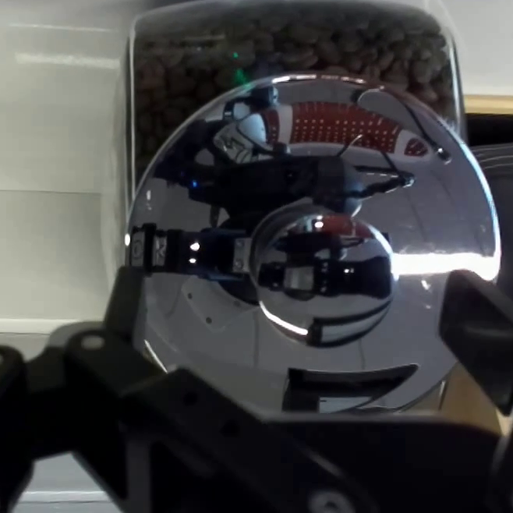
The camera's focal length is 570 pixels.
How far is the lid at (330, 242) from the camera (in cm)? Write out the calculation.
Real size ≈ 12.4 cm
Opposite edges: (127, 242), (498, 242)
Size in pixels = 498 − 127 = 371 px
Depth = focal length × real size / size in pixels = 570 × 12.4 / 371 = 19.1 cm
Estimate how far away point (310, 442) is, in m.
0.089
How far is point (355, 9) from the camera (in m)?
0.231
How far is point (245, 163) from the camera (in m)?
0.185
